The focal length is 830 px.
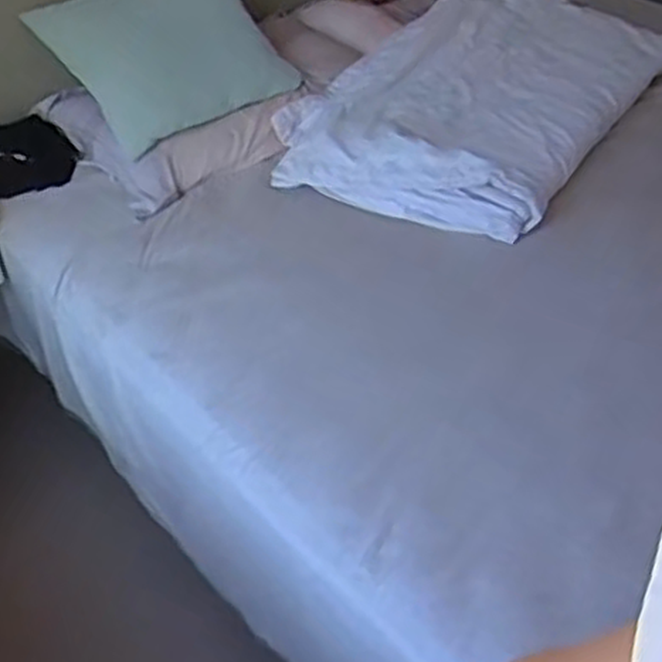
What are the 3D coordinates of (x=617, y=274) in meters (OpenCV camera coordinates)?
(0.468, -0.094, 1.379)

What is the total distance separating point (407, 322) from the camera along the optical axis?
1345mm

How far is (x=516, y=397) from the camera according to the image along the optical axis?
124.8cm

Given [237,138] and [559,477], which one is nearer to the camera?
[559,477]

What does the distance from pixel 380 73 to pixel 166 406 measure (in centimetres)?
85.6

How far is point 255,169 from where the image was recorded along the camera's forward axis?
164.2 centimetres

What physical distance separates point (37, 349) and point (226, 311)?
20.83 inches

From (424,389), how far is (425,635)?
37.2 centimetres

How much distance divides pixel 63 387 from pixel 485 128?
0.98 metres

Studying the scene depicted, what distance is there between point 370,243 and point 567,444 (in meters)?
0.51

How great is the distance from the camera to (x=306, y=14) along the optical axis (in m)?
1.97

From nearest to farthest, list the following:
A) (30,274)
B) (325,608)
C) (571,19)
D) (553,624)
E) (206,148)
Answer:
(553,624) < (325,608) < (30,274) < (206,148) < (571,19)

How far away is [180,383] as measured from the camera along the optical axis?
4.073 ft

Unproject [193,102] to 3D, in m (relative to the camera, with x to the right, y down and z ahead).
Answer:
(-0.277, -0.459, 1.646)

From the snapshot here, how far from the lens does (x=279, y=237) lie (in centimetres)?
149.7

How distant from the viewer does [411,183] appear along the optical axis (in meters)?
1.49

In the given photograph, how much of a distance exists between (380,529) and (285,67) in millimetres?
1104

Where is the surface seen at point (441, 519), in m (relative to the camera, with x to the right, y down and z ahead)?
(0.139, 0.238, 1.073)

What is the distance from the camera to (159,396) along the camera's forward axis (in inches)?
49.68

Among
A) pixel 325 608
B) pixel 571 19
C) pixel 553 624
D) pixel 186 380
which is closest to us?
pixel 553 624

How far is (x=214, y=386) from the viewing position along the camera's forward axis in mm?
1245

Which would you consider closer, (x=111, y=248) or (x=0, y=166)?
(x=111, y=248)

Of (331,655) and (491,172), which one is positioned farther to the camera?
(491,172)
